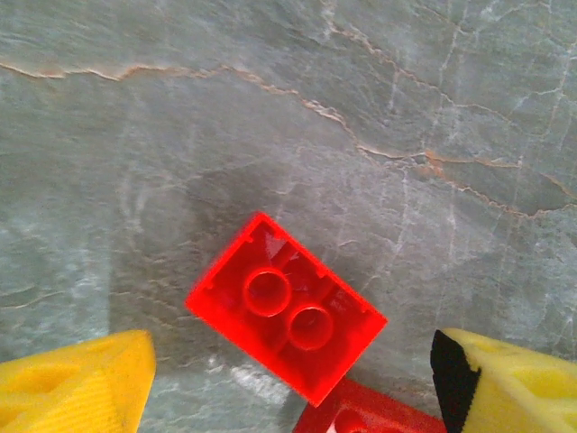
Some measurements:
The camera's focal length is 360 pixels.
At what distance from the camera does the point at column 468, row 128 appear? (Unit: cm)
12.5 cm
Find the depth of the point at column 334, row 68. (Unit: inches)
4.6 in
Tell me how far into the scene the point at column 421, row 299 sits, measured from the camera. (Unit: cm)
12.7 cm
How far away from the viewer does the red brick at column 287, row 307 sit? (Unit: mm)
102 mm
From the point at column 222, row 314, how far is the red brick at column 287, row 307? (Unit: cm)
1.9 cm
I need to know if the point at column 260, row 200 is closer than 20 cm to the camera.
yes
